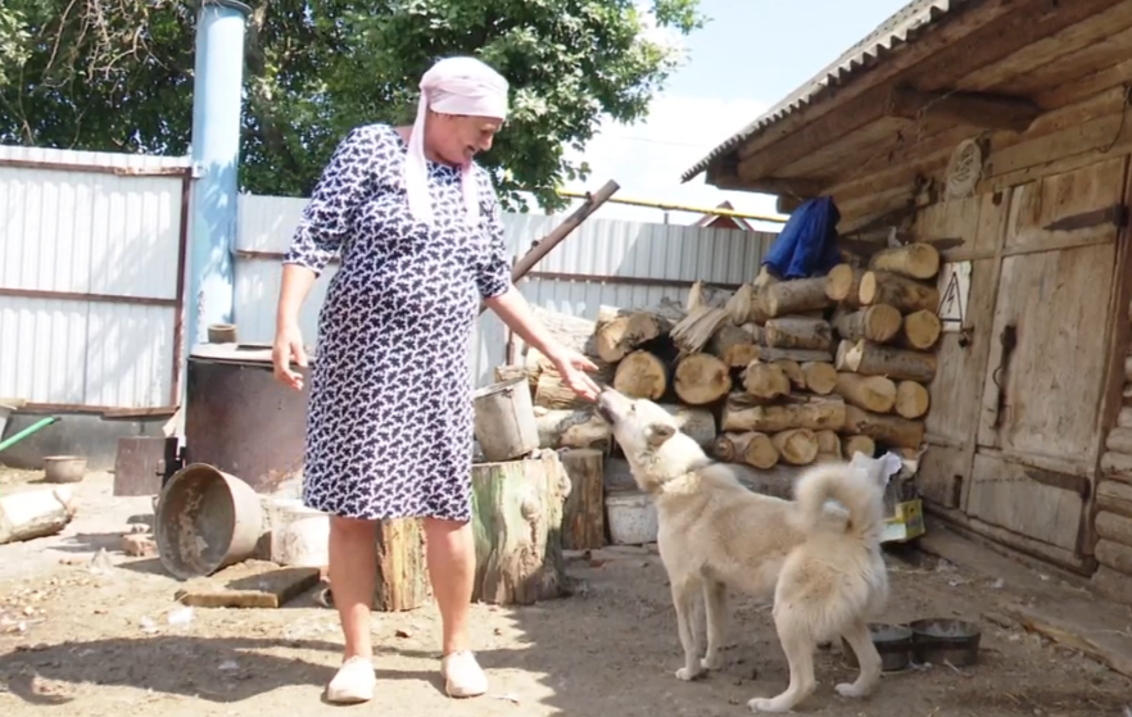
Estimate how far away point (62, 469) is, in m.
7.836
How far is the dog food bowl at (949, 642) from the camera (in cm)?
404.3
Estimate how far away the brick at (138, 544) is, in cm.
552.7
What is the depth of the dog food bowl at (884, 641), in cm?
397.7
